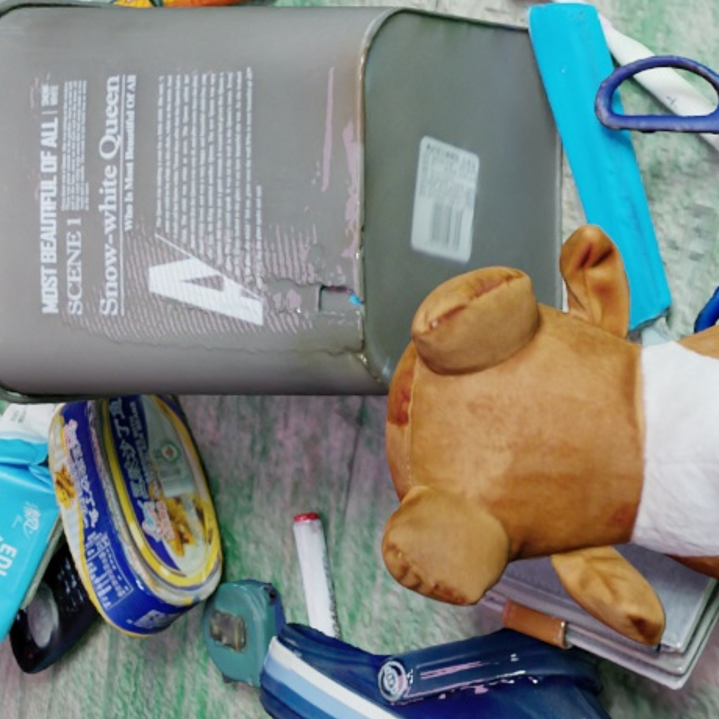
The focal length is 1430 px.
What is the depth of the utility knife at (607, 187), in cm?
60.3
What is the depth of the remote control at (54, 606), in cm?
90.9
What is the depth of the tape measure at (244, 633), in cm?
78.6
